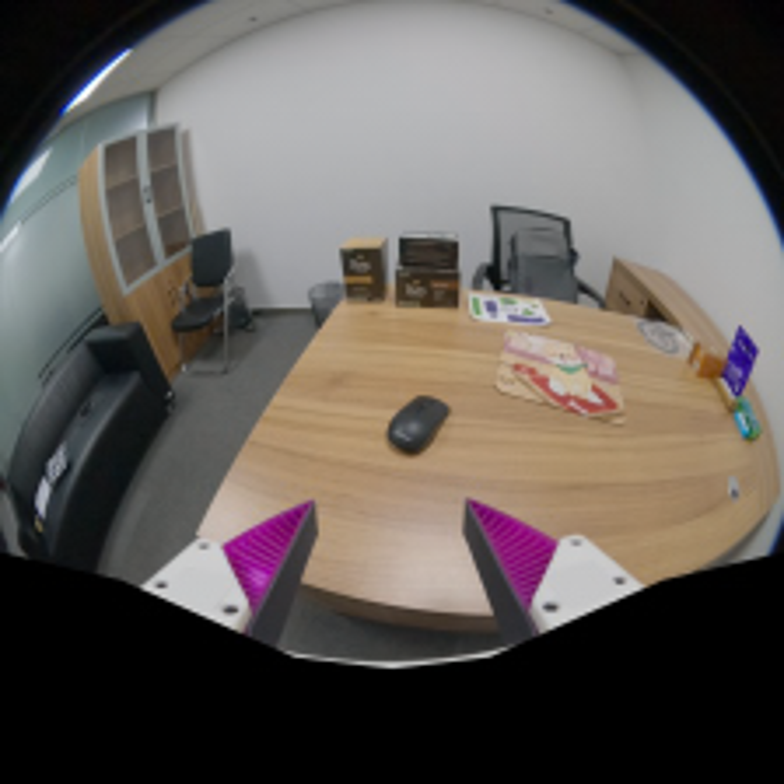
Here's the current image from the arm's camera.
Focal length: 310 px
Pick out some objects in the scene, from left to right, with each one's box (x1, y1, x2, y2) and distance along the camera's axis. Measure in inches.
1. black chair: [172, 228, 234, 374], 63.0 in
2. gray trash can: [308, 280, 343, 326], 78.8 in
3. brown cardboard box: [340, 238, 388, 301], 26.1 in
4. black computer mouse: [388, 396, 448, 455], 16.1 in
5. brown cardboard box: [396, 266, 462, 308], 26.6 in
6. white printed paper: [469, 294, 550, 326], 27.8 in
7. black chair: [472, 206, 606, 308], 45.5 in

